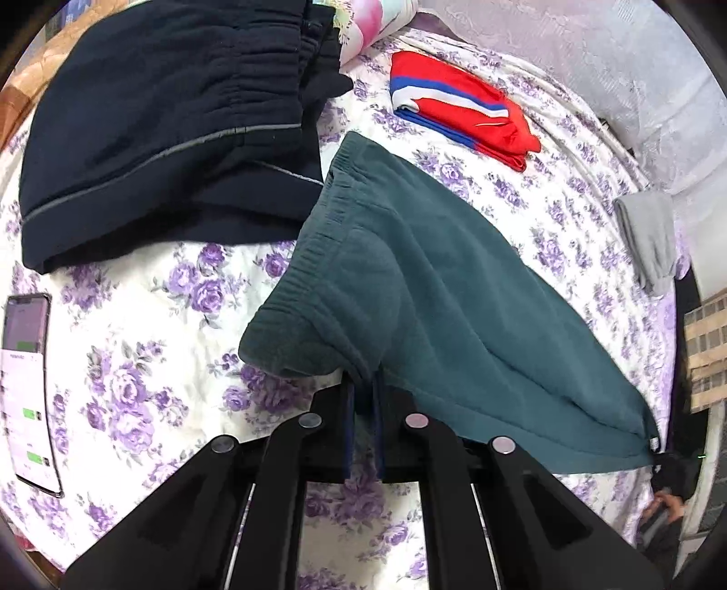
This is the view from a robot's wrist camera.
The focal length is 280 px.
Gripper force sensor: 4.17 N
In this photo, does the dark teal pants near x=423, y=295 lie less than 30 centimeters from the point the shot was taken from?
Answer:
Yes.
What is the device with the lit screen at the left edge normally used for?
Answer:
It is a phone, normally used for calls, messages and apps.
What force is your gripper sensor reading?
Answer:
The gripper force sensor reads 4.17 N.
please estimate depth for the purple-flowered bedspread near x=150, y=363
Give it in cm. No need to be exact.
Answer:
12 centimeters.
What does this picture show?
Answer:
A black two-fingered gripper is at the elastic waistband of a dark teal garment lying on a purple-flowered bedspread, with other folded clothes and a phone nearby.
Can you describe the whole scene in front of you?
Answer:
My gripper is over a white cloth printed with purple flowers, with its fingers at the elastic edge of a dark teal garment. A folded navy garment, a red cloth with blue and white stripes and a grey folded cloth lie around it. A phone with its screen lit is at the left edge.
